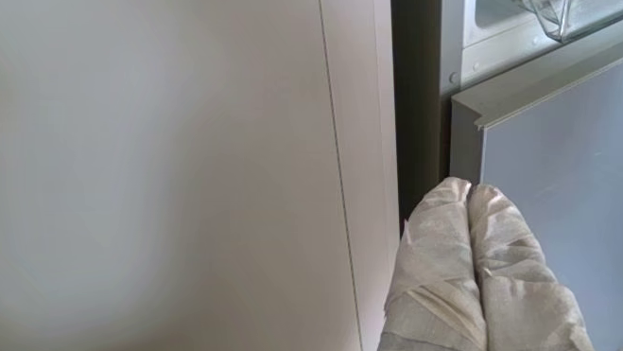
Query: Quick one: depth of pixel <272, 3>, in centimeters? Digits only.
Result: 46.1
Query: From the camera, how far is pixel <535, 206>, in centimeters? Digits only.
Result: 65.4
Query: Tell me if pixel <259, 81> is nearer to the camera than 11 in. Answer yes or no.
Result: no
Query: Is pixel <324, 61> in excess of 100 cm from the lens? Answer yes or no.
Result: no
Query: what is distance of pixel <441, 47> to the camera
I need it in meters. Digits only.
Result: 0.552
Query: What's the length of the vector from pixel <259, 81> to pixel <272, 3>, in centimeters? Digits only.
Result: 5.9
